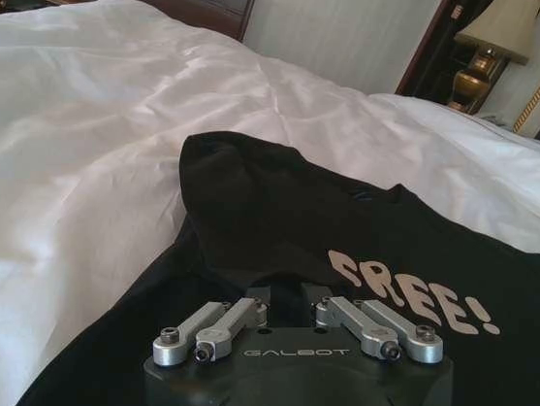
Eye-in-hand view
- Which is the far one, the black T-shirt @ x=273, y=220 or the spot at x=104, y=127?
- The spot at x=104, y=127.
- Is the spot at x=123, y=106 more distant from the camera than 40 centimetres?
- Yes.
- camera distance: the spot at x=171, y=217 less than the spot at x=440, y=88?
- Yes.
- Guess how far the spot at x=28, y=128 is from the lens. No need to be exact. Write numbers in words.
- Thirty-four centimetres.
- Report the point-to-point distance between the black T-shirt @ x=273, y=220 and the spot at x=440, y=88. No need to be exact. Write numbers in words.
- Three hundred sixty-two centimetres.
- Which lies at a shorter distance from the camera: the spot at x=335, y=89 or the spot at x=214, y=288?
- The spot at x=214, y=288.
